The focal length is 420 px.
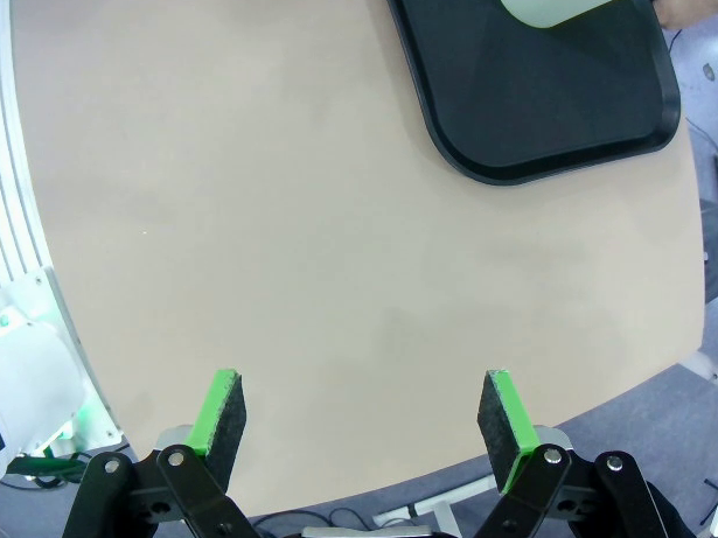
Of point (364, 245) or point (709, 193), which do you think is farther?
point (709, 193)

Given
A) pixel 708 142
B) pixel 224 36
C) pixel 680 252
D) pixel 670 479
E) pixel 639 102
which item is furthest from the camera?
pixel 670 479

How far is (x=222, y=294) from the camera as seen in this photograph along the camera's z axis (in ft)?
1.016

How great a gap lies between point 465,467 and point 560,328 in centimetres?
114.2

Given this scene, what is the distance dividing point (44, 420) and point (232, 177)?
1.175 feet

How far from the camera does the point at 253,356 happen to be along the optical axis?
12.64 inches

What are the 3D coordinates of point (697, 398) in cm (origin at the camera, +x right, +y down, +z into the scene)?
(147.9, 55.4, 135.9)

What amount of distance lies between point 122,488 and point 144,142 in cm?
27.6

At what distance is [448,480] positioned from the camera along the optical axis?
1296 millimetres

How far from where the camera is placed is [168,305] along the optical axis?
0.307 m

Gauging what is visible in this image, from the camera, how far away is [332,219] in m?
0.307

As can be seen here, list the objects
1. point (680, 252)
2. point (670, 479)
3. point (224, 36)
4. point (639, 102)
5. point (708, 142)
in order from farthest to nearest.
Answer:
point (670, 479) → point (708, 142) → point (680, 252) → point (639, 102) → point (224, 36)

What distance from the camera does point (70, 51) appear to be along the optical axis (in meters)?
0.260

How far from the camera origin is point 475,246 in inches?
12.69

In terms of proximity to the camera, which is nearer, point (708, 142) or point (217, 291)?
point (217, 291)

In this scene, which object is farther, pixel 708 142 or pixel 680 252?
pixel 708 142

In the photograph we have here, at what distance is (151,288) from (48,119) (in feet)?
0.570

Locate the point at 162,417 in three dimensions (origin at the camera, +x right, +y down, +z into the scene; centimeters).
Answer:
(-17.0, 12.7, 32.3)

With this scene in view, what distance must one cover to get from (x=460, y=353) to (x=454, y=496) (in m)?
1.208

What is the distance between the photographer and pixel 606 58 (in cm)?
29.6

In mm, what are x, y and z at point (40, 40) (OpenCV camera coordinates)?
(-278, -202, 252)

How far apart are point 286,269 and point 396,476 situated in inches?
8.50

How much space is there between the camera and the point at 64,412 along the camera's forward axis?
1.300 ft
